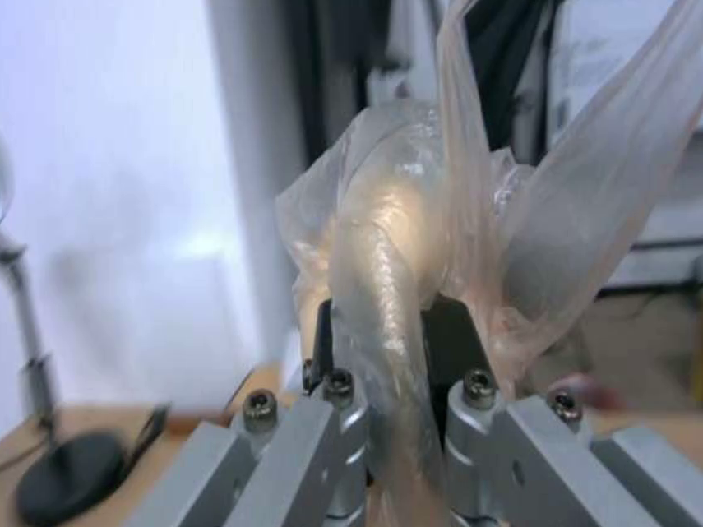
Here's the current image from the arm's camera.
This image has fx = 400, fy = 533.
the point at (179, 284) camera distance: 59.3 cm
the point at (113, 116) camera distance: 60.4 cm
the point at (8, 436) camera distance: 74.4 cm
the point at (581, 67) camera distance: 204.2 cm
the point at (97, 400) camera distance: 76.2 cm
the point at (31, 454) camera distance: 68.4 cm
